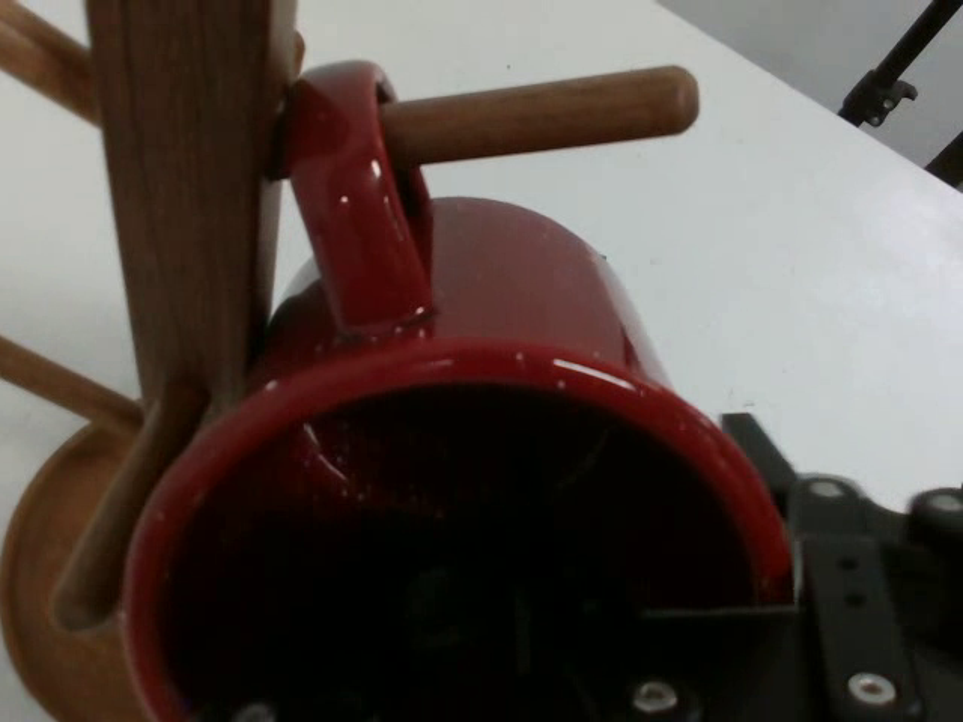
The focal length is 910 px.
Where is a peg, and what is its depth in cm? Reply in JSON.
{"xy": [557, 110], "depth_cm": 12.2}
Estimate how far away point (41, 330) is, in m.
0.381
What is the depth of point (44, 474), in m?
0.342
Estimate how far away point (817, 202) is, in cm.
53.9
